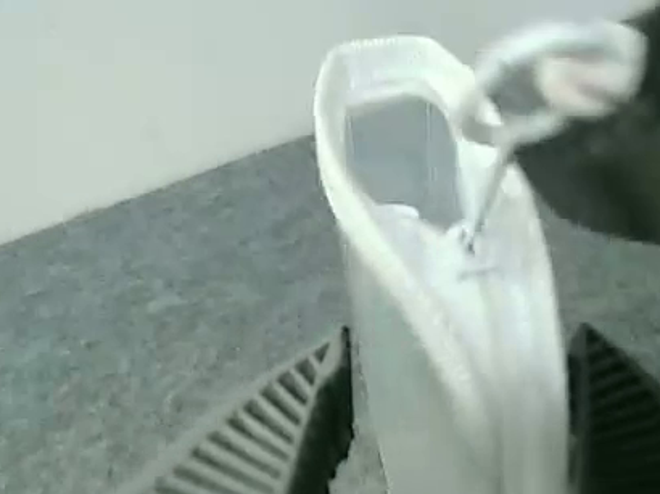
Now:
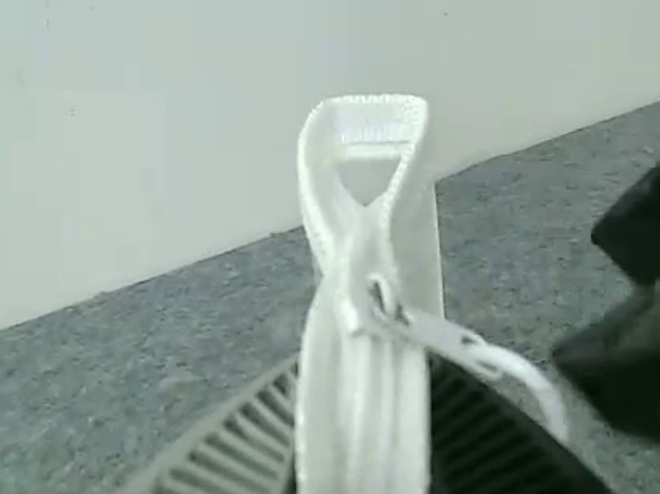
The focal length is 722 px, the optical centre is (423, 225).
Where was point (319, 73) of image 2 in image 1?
out of view
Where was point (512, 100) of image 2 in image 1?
[495, 14]
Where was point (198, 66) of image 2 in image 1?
out of view
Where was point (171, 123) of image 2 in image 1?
[145, 40]
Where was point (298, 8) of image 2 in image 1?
out of view
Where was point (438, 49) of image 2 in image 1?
out of view
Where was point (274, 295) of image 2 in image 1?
[257, 217]
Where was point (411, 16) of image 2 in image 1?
out of view
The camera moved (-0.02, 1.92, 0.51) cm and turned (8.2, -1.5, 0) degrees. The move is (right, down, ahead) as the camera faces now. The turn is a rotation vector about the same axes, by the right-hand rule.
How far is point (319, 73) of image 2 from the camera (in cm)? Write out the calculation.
Same point in image 1: out of view, so can't triangulate
Depth: about 57.9 cm
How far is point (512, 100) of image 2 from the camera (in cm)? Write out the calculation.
Same point in image 1: (495, 14)
Lens distortion: small
Without the rotation = (495, 14) rotated by (-8.2, 1.5, 0) degrees = (512, 122)
Disparity in y = 122 - 100 = 22 px
Pixels from centre = 122 - 225 = -103 px
Depth = (focal length * move down - pixels from centre * move ahead) / disparity = (722 * 1.92 - (-103) * 0.51) / 22 = (1386.24 - (-52.53)) / 22 = 1438.77 / 22 = 65.4 cm
